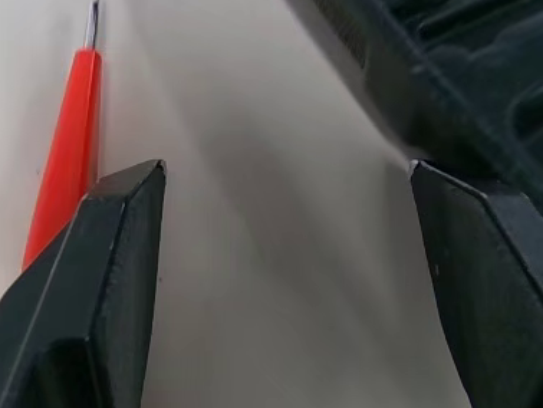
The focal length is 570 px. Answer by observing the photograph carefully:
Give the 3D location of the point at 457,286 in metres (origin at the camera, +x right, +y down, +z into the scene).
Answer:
(0.028, 0.013, 0.090)

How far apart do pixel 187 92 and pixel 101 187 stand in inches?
1.36

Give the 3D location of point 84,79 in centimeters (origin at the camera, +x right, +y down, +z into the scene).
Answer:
(-3.9, -2.6, 11.5)

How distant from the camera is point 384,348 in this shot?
0.329 ft

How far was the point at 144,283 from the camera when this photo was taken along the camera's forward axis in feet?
0.297

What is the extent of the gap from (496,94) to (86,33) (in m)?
0.084

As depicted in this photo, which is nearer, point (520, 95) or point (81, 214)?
point (81, 214)

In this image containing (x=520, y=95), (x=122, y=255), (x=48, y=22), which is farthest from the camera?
(x=48, y=22)

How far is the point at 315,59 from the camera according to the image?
122 millimetres

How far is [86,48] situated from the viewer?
4.67 inches

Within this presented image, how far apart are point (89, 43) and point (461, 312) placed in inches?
3.56

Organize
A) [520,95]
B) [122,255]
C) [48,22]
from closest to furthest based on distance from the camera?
[122,255]
[520,95]
[48,22]

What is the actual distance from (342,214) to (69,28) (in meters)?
0.072

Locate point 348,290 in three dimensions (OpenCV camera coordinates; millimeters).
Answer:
(14, 15, 105)

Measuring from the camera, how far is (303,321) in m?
0.102

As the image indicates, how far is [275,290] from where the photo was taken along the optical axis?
10.4cm

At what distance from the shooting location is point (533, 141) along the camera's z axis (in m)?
0.107

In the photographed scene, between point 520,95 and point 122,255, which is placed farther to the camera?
point 520,95

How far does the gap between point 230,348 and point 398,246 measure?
3.6cm

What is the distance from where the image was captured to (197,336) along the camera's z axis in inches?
3.95

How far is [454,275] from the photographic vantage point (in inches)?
3.62

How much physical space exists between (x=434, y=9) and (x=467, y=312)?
2.46 inches

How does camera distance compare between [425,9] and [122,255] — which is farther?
[425,9]
